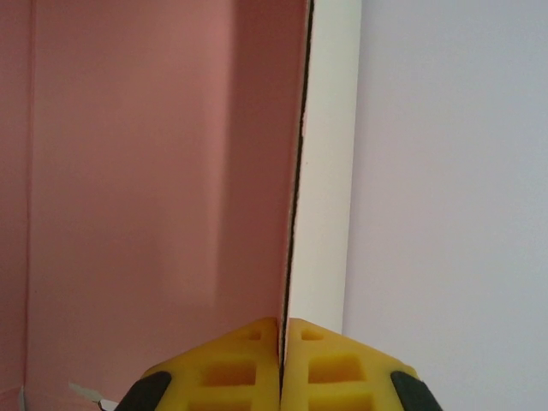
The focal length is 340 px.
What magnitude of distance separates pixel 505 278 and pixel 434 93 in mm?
267

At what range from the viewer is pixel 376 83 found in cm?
49.3

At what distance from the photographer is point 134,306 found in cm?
12.9

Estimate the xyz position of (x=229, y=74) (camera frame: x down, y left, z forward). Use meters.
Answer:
(-0.050, 0.017, 0.126)

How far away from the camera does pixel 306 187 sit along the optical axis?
1.143 ft

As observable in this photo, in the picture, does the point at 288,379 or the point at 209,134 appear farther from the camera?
the point at 209,134

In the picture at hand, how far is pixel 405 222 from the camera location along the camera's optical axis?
1.643ft

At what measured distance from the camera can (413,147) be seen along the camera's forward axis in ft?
1.575

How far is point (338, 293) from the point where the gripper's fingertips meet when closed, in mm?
436

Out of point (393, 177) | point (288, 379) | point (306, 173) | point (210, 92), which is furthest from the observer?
point (393, 177)

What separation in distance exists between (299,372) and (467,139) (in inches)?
18.50

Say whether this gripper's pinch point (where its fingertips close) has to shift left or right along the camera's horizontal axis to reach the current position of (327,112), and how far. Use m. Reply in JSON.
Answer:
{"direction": "right", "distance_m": 0.058}

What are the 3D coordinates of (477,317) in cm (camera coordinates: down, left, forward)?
(15.8, -28.5, 46.8)

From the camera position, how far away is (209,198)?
127mm

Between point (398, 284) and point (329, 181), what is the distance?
0.226 m

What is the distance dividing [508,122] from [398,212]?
0.180 meters

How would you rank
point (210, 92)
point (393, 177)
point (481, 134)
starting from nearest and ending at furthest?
point (210, 92) → point (481, 134) → point (393, 177)

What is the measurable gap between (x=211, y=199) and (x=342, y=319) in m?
0.474

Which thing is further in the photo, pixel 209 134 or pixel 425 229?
pixel 425 229

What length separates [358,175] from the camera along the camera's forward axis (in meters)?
0.525

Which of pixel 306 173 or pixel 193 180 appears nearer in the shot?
pixel 193 180

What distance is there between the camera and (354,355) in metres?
0.070

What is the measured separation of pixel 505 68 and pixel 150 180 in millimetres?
467

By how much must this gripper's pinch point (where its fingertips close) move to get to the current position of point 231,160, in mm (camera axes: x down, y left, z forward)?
(-53, 18, 34)

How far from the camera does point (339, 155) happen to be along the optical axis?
0.437 meters

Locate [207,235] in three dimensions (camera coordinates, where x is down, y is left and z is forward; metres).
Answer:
(0.012, 0.026, 0.127)

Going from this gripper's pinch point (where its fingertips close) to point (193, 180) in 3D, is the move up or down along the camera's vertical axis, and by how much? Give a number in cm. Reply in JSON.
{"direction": "up", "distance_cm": 4.5}
